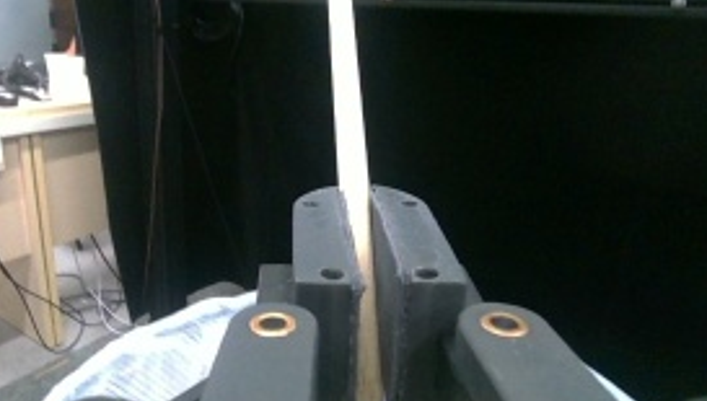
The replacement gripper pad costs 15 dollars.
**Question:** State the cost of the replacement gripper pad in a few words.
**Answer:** 15 dollars

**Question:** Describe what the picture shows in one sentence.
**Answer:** A dark gripper holds a long, thin, pale stick upright between its jaws, with a black backdrop behind it and part of a desk and some cables at the left.

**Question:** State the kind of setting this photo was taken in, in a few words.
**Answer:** Indoors, in a workspace or lab

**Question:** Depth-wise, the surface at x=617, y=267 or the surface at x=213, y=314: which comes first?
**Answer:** surface at x=213, y=314

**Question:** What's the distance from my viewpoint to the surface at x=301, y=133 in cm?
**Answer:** 139.3

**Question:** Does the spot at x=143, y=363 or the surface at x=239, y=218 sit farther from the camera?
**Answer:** surface at x=239, y=218

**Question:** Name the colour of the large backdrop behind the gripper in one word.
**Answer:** Black

